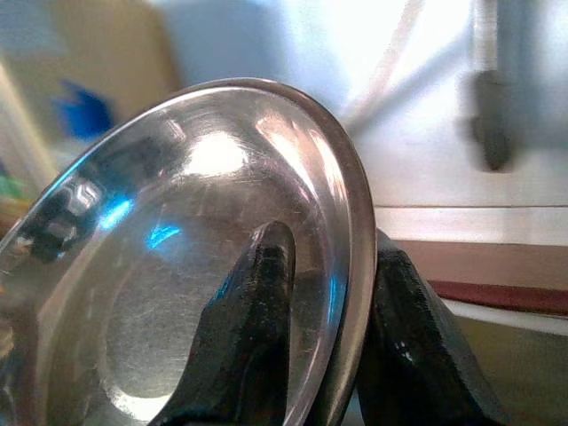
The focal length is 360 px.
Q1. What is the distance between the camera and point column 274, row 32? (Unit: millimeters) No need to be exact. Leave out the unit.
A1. 322

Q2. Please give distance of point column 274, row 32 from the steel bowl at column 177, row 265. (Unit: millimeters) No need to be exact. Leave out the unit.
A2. 254

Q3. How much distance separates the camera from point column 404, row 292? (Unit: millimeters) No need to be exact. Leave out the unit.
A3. 66

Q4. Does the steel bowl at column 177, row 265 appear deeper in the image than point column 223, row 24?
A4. No

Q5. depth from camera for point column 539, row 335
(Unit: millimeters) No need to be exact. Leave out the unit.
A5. 251

